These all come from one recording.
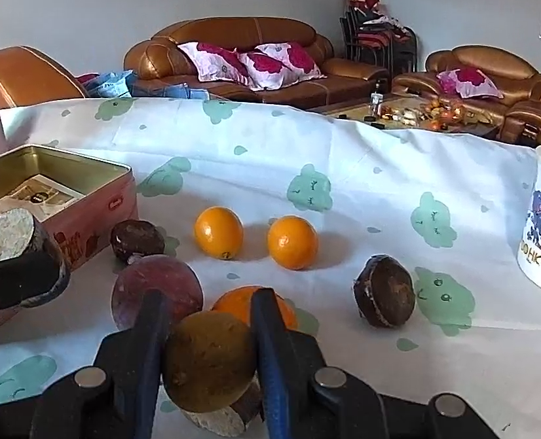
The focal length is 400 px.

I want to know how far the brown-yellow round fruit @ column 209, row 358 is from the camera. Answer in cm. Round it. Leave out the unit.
10
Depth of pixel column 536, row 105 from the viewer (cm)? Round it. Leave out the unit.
274
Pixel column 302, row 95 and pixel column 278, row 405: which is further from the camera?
pixel column 302, row 95
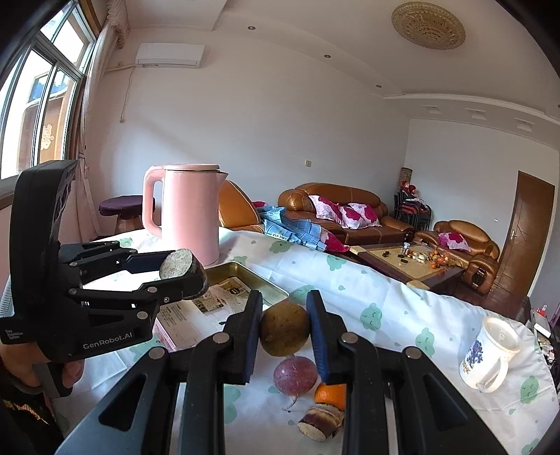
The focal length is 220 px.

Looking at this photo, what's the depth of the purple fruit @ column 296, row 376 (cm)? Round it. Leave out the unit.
19
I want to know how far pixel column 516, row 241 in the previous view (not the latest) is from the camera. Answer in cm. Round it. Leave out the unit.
33
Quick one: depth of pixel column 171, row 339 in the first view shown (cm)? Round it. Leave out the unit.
10
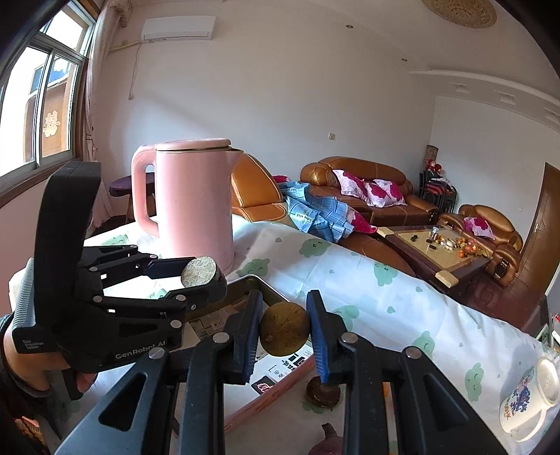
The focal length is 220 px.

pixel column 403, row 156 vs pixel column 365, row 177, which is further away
pixel column 403, row 156
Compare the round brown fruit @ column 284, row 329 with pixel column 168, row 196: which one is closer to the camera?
round brown fruit @ column 284, row 329
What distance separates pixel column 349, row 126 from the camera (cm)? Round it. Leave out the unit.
262
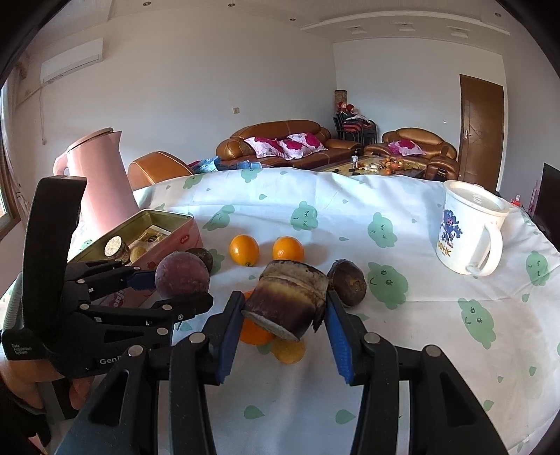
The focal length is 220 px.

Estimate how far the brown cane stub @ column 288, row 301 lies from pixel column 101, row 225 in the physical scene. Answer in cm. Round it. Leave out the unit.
43
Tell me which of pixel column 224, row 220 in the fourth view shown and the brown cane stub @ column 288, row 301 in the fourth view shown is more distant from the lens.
pixel column 224, row 220 in the fourth view shown
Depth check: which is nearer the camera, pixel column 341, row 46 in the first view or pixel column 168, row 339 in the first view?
pixel column 168, row 339 in the first view
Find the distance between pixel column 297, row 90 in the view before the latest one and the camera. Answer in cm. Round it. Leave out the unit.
215
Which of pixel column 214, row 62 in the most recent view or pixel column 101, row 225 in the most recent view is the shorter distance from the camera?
pixel column 101, row 225 in the most recent view
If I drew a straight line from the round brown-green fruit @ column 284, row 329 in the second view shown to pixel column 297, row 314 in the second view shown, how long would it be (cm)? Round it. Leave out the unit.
1
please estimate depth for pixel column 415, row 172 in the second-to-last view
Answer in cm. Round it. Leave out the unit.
350
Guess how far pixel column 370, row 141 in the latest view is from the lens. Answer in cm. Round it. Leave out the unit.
352
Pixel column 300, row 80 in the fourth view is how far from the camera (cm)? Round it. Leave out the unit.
298
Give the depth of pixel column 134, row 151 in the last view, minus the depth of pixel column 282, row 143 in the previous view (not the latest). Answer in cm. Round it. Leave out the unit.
-58
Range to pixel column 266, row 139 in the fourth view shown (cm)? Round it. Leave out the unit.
240
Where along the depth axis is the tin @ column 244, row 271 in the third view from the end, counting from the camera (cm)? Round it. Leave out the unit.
41
